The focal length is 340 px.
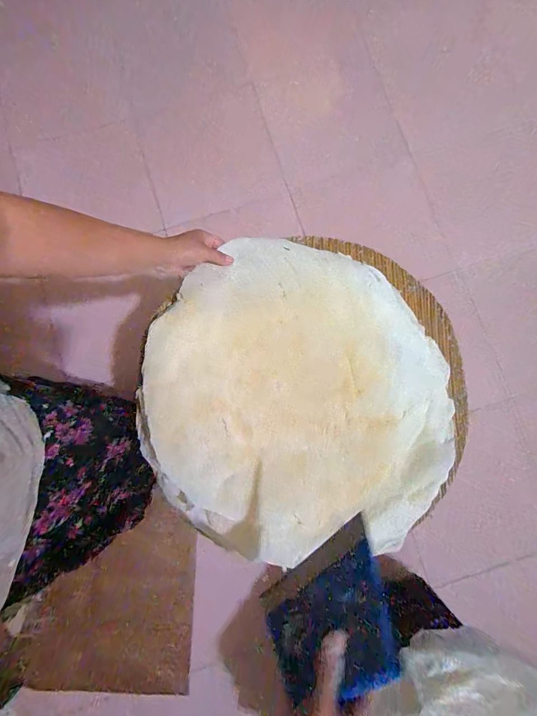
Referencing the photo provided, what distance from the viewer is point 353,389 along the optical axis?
60.5cm

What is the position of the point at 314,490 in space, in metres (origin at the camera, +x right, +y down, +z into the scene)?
(0.078, 0.227, 0.581)

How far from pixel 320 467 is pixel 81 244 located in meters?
0.49

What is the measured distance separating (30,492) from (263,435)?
362 millimetres

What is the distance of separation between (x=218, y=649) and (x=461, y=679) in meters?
0.69

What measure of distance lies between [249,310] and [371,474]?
0.36 m

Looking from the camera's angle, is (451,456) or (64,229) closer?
(64,229)

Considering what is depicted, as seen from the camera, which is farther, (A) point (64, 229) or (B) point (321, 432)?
(B) point (321, 432)

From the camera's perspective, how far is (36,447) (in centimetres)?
52.0

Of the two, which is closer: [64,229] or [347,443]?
[64,229]

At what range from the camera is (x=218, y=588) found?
1.19 meters

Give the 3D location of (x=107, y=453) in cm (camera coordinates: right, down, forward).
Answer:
(-34.8, 20.6, 73.3)

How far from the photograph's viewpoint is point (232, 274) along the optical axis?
0.62 metres

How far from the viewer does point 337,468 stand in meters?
0.59

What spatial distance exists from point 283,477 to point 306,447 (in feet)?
0.21

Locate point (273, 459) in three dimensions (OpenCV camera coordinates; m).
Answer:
(0.008, 0.178, 0.597)

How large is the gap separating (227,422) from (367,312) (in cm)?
31.4

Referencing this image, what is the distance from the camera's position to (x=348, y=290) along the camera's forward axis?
1.955 feet

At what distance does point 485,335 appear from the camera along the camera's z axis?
705mm

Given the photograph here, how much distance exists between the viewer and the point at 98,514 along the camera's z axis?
766mm

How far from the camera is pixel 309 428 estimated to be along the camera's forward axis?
608 mm

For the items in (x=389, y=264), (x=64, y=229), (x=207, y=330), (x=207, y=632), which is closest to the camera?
(x=64, y=229)

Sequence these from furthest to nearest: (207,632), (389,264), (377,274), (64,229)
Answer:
(207,632)
(389,264)
(377,274)
(64,229)
